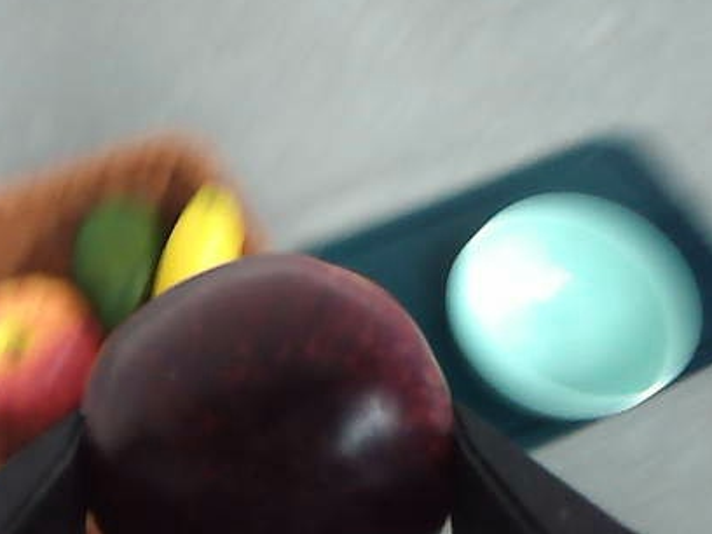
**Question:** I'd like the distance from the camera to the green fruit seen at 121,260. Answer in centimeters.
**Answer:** Around 42.4cm.

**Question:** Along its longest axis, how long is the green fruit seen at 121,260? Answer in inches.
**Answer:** 2.8in.

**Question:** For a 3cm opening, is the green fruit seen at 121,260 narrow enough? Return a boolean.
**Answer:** False

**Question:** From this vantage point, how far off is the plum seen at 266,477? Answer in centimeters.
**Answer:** The depth is 9.2cm.

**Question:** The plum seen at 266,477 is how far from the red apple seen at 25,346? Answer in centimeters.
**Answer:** Roughly 31.9cm.

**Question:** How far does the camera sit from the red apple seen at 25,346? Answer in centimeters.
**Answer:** About 38.7cm.

